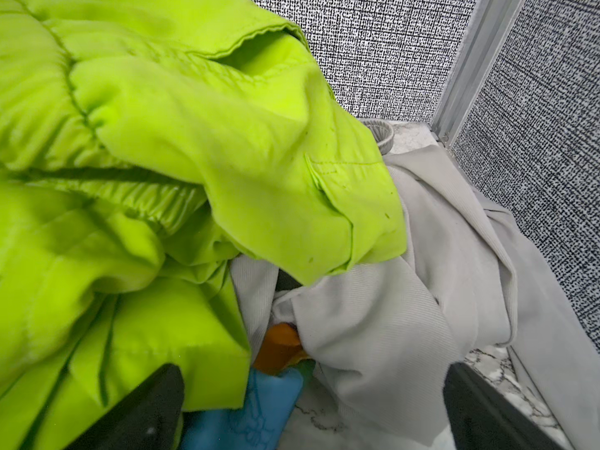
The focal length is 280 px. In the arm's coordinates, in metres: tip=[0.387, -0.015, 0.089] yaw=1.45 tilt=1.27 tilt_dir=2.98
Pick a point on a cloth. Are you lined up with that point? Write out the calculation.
Cloth: pixel (231, 439)
Spot straight below the gripper: (298, 438)
Error right in the picture: about -0.029 m
Error up in the picture: about -0.010 m
Picture right, in the arm's axes = (cos(yaw), sin(yaw)) = (cos(1.45), sin(1.45)) = (0.121, 0.993)
Picture up, in the arm's axes = (-sin(yaw), cos(yaw)) = (-0.993, 0.121)
Move = error right * picture right + error up * picture up = -0.029 * (0.121, 0.993) + (-0.010) * (-0.993, 0.121) = (0.006, -0.030) m
Goal = tip + move = (0.387, -0.015) + (0.006, -0.030) = (0.393, -0.045) m
Distance to move = sqrt(0.006^2 + (-0.030)^2) = 0.031 m
Lined up (within 0.02 m)? 0.031 >= 0.02, so no
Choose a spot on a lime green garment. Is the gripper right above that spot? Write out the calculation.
Lime green garment: pixel (145, 142)
Spot straight below the gripper: (298, 438)
Error right in the picture: about -0.049 m
Error up in the picture: about 0.033 m
Picture right, in the arm's axes = (cos(yaw), sin(yaw)) = (cos(1.45), sin(1.45)) = (0.121, 0.993)
Picture up, in the arm's axes = (-sin(yaw), cos(yaw)) = (-0.993, 0.121)
Move = error right * picture right + error up * picture up = -0.049 * (0.121, 0.993) + 0.033 * (-0.993, 0.121) = (-0.039, -0.045) m
Goal = tip + move = (0.387, -0.015) + (-0.039, -0.045) = (0.348, -0.060) m
Distance to move = sqrt((-0.039)^2 + (-0.045)^2) = 0.060 m
Lined up (within 0.02 m)? 0.060 >= 0.02, so no
